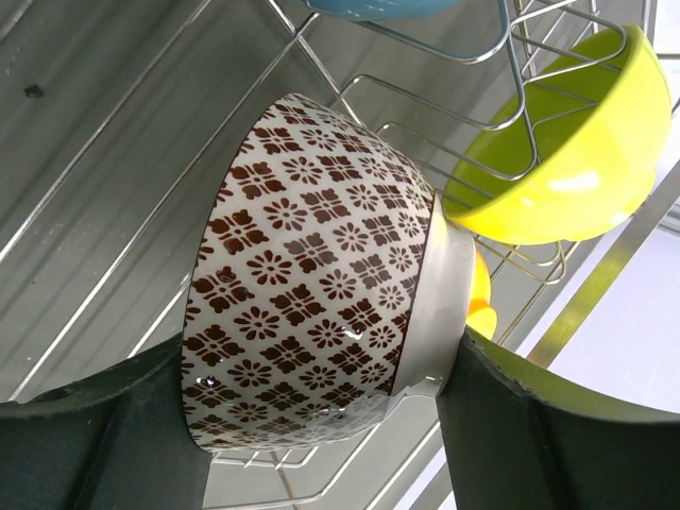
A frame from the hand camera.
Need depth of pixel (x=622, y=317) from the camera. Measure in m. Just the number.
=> 0.57
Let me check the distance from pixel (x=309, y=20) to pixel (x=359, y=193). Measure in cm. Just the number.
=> 12
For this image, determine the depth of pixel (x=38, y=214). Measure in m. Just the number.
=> 0.15
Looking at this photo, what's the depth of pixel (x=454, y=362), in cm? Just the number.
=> 11
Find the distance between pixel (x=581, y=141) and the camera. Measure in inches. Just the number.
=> 6
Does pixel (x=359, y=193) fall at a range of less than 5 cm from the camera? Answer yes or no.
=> No
